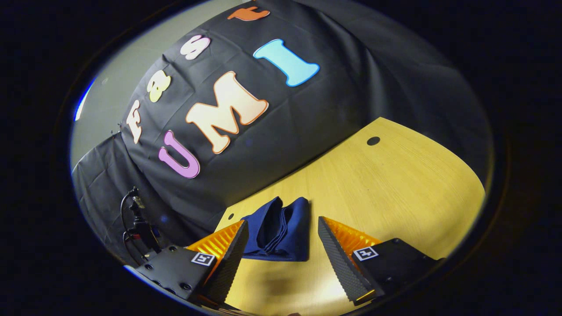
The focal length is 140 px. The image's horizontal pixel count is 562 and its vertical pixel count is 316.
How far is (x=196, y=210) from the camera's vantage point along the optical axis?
0.858m

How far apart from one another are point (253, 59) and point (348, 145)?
648 millimetres

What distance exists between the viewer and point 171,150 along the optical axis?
0.639 meters

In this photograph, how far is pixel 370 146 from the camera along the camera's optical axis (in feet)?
1.618

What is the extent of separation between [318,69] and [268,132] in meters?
0.416

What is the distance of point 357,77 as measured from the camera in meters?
0.503

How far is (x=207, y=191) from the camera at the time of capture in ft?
2.542

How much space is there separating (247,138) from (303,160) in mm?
304

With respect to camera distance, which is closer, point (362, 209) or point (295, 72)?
point (362, 209)

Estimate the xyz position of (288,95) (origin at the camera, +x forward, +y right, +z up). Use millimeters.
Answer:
(556, 29, 331)

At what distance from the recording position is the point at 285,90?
1.798 feet

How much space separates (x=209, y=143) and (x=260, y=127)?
28.1cm

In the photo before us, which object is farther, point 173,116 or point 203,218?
point 203,218

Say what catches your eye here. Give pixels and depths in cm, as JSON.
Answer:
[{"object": "table", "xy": [395, 184], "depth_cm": 29.3}]

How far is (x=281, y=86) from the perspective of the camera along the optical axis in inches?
21.28

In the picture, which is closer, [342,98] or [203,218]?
[342,98]

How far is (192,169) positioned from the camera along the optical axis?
0.697 m

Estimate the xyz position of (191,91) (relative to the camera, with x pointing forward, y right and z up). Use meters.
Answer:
(0.519, -0.456, 0.405)
